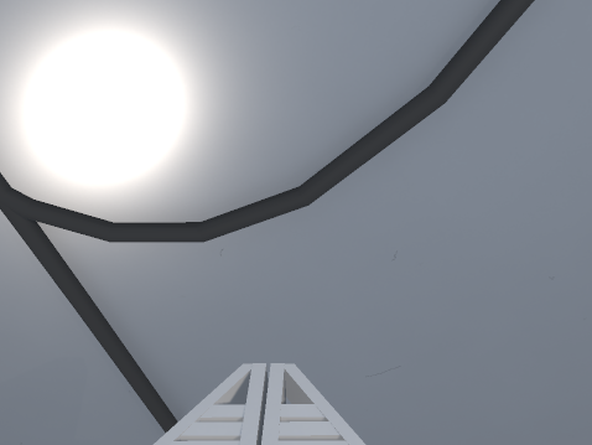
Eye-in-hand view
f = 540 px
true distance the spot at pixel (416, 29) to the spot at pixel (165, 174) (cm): 8.2
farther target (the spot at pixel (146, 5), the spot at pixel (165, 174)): spot at pixel (165, 174)
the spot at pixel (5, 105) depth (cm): 15.6
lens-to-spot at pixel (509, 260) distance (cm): 16.9
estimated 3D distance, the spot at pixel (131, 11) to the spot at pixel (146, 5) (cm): 0.4
